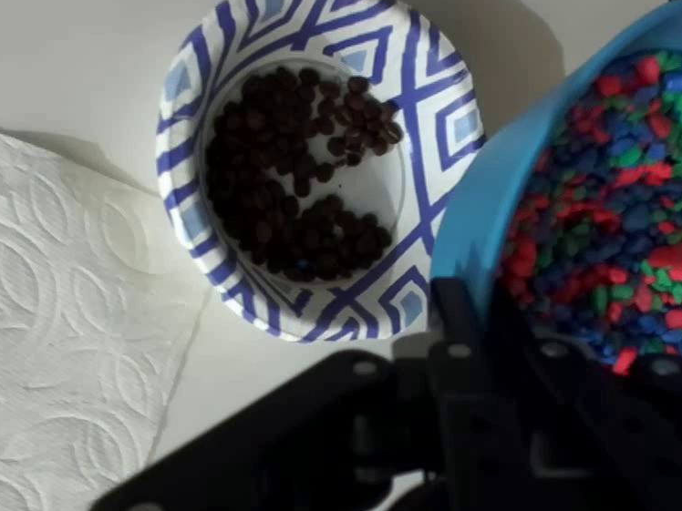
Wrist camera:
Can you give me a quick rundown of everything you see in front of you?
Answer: A white and blue patterned bowl holding small dark brown pieces sits on a pale surface, with an embossed white paper towel to its left. On the right, a blue bowl is filled with small red, blue and green pieces. Your black gripper reaches in from the bottom, by the blue bowl's rim.
Depth-wise, the spot at 246,466 or the spot at 112,154: which comes first?
Answer: the spot at 246,466
At what distance from the camera does the spot at 21,191 appear? Give it in cm. A rough figure will do.
Answer: approx. 24 cm
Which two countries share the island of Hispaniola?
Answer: Haiti and the Dominican Republic
For this image, determine the depth of the patterned bowl at pixel 449,118. Give it in cm. A rough figure will do.
Answer: approx. 30 cm
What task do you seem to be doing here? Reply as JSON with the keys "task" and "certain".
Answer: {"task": "handling a bowl of small colourful pieces, possibly to move or pour it", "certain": false}
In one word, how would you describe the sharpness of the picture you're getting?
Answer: Soft
How much greater is the camera distance to the spot at 263,85 than to the spot at 62,305? Give it in cm. A rough figure will do.
Answer: approx. 4 cm
